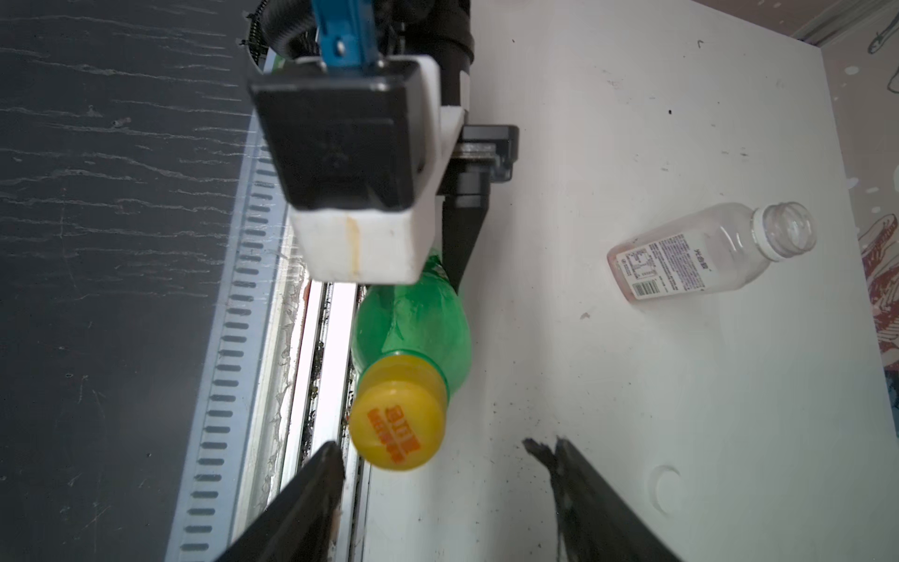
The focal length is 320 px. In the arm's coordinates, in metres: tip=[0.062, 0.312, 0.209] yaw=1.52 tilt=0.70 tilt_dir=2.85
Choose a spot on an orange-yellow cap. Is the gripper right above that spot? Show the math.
Orange-yellow cap: pixel (396, 427)
Going straight down, the gripper lands at: (405, 385)
Error right in the image ≈ -0.016 m
Error up in the image ≈ 0.009 m (measured in the arm's xy plane; from this camera angle, the point appears below the landing spot)
Image right, in the arm's axes = (cos(yaw), sin(yaw)) = (cos(1.52), sin(1.52)) = (0.051, 0.999)
Image up, in the arm's axes = (-sin(yaw), cos(yaw)) = (-0.999, 0.051)
Move = error right * image right + error up * image up = -0.016 * (0.051, 0.999) + 0.009 * (-0.999, 0.051) = (-0.010, -0.016) m
New position = tip + move = (0.062, 0.312) + (-0.010, -0.016) = (0.052, 0.296) m
Length of the move = sqrt((-0.010)^2 + (-0.016)^2) = 0.019 m
Lined up (within 0.02 m)? 0.019 < 0.02, so yes
